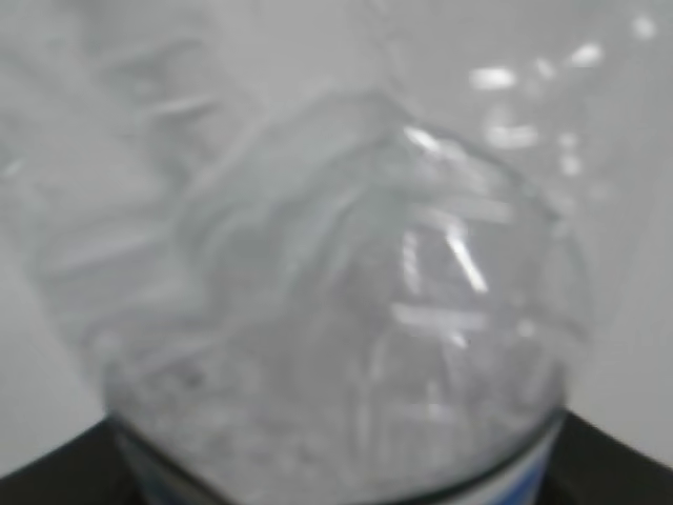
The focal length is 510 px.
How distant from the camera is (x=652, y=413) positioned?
12.45 inches

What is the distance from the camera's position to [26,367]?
25.9cm

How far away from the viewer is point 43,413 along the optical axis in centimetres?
26.4

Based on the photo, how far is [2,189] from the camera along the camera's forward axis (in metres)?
0.278

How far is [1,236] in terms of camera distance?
271mm

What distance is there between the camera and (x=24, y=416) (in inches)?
10.02

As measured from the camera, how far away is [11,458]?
24.7 cm

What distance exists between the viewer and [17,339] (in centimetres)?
25.7
